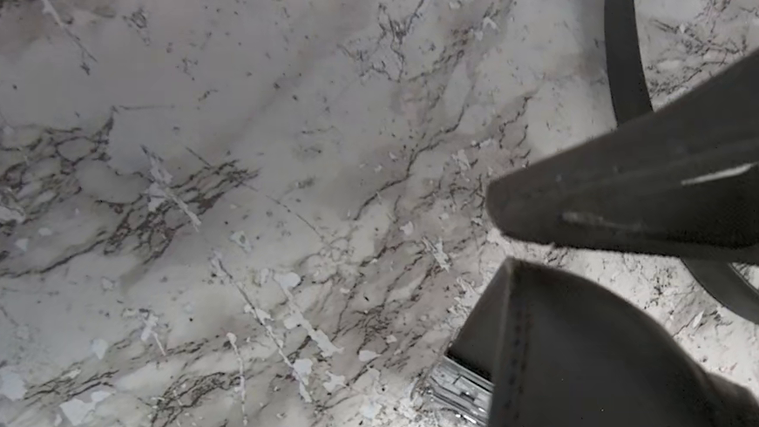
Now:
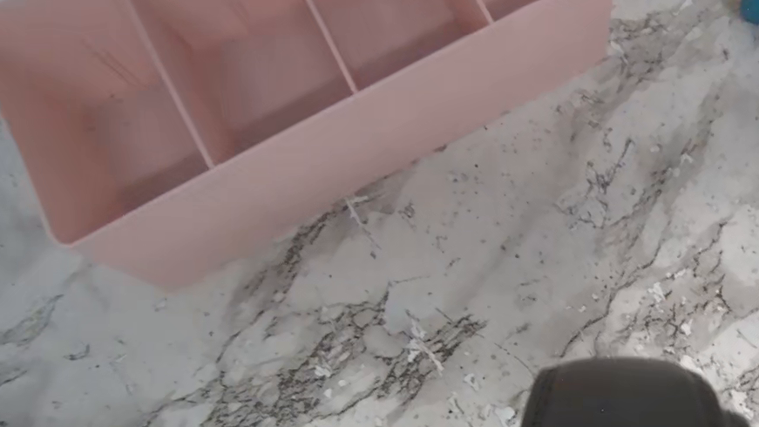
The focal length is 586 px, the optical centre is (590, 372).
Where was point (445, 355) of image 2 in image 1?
[203, 207]
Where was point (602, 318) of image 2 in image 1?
[402, 181]
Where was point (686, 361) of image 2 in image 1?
[493, 233]
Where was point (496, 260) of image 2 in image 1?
[268, 100]
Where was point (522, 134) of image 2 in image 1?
out of view
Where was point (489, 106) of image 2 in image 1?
out of view
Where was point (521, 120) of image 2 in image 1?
out of view
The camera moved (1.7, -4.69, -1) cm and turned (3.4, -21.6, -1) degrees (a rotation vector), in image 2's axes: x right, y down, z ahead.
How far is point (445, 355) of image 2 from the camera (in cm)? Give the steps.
In image 1: (203, 207)
Lens distortion: small, but non-square pixels can throw off triangulation
Depth by eye ≈ 33.1 cm
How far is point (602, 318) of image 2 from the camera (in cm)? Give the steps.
In image 1: (402, 181)
Lens distortion: small, but non-square pixels can throw off triangulation
Depth by eye ≈ 34.0 cm
